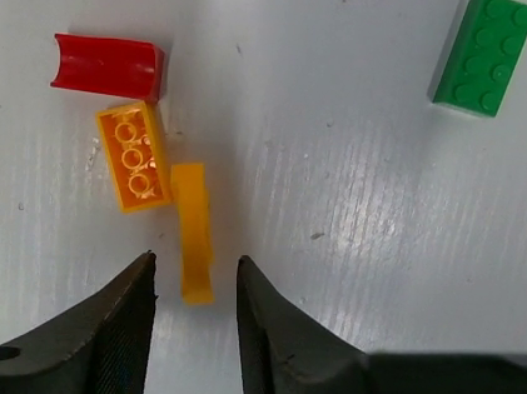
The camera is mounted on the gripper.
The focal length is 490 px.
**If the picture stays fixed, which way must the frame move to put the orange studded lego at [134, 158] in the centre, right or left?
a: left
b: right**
a: left

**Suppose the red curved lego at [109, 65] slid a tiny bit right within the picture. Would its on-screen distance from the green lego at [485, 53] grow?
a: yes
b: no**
b: no

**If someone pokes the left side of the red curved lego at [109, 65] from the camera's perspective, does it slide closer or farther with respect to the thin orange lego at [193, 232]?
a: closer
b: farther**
a: closer

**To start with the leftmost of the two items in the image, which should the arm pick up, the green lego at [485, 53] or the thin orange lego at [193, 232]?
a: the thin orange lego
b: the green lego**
a: the thin orange lego

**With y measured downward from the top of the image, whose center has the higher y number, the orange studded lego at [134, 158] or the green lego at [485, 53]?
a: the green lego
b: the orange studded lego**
b: the orange studded lego

